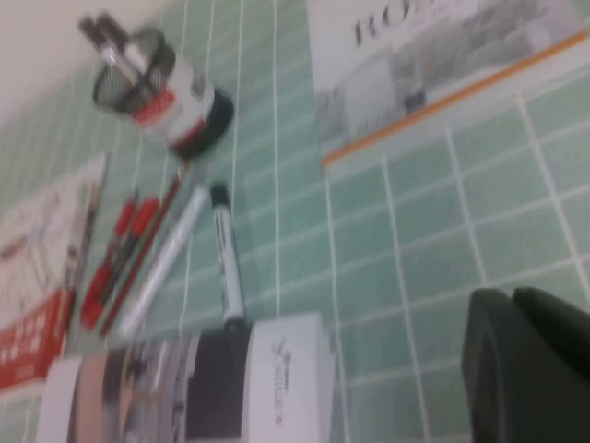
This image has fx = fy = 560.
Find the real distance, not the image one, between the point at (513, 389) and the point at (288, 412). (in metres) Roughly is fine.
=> 0.27 m
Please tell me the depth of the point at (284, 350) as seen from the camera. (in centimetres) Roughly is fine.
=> 35 cm
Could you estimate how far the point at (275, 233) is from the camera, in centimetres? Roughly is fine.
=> 44 cm
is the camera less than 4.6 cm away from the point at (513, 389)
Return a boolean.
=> False
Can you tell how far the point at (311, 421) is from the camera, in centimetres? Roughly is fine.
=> 32 cm
